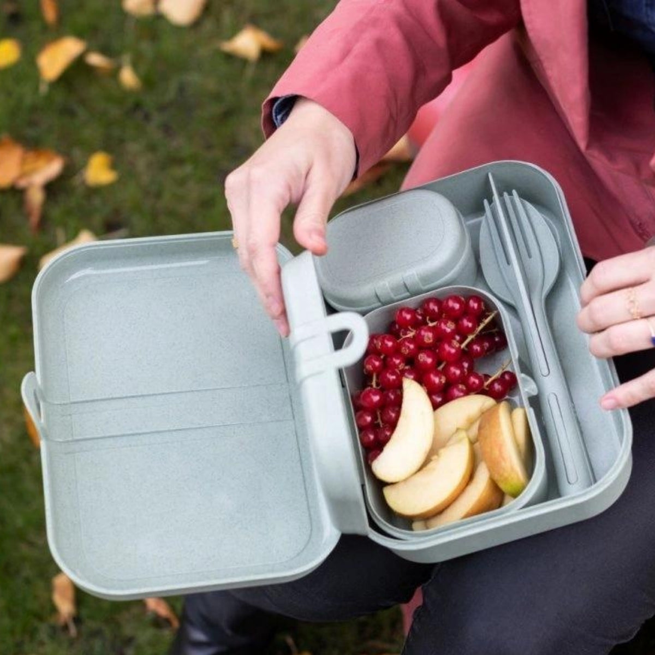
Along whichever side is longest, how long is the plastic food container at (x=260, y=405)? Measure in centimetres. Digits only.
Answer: 35.8
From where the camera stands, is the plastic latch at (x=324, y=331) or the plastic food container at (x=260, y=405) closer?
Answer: plastic latch
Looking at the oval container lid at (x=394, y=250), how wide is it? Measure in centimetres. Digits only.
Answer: 6.4
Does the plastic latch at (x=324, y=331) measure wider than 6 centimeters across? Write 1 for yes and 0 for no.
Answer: 0
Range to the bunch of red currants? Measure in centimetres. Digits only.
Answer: 91.0
